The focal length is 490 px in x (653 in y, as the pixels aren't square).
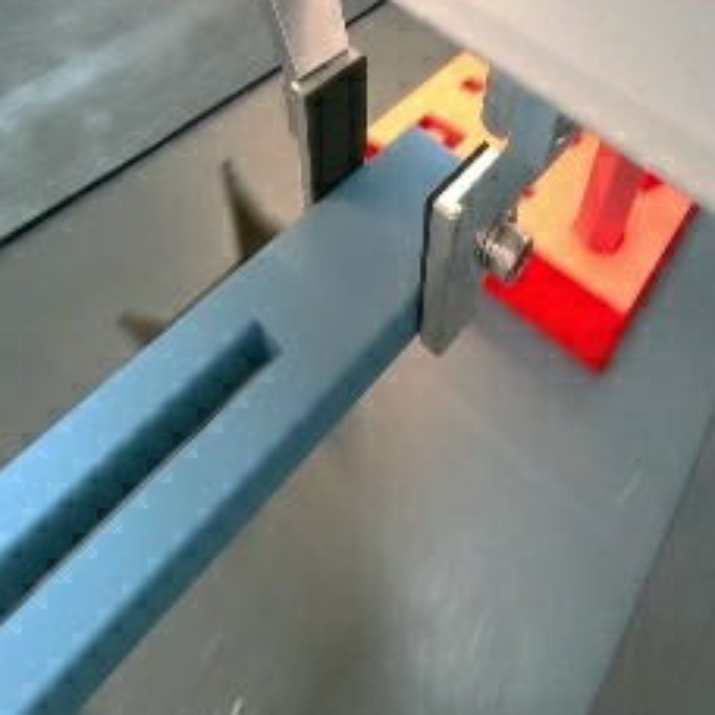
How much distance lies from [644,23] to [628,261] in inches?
12.15

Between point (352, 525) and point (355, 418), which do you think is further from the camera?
point (355, 418)

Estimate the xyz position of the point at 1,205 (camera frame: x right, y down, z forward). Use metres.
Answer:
(-0.305, -0.098, 0.419)

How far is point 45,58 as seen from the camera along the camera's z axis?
1.449 feet

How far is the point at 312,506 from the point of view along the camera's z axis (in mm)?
302

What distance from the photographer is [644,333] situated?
14.28 inches

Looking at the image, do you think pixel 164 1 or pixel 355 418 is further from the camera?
pixel 164 1

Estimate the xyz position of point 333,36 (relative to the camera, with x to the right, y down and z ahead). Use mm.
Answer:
(-6, -66, 133)

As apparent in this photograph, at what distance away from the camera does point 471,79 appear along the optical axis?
1.474 feet

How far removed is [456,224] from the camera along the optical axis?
0.110 metres

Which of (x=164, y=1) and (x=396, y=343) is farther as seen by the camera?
(x=164, y=1)

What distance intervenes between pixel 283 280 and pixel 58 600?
7.4cm

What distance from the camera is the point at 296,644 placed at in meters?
0.263

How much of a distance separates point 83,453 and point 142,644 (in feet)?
0.633

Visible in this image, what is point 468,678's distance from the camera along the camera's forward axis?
0.829 ft

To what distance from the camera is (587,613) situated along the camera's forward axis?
0.875 feet

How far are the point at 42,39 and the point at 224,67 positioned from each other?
16.5 cm

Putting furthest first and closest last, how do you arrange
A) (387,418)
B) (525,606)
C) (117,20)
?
(117,20) → (387,418) → (525,606)

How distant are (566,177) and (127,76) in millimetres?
410

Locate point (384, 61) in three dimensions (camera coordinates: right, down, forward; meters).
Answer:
(0.031, -0.260, 0.569)

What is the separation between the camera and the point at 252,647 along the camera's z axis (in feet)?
0.861

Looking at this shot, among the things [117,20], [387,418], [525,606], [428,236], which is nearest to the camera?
[428,236]

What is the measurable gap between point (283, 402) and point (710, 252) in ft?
1.420
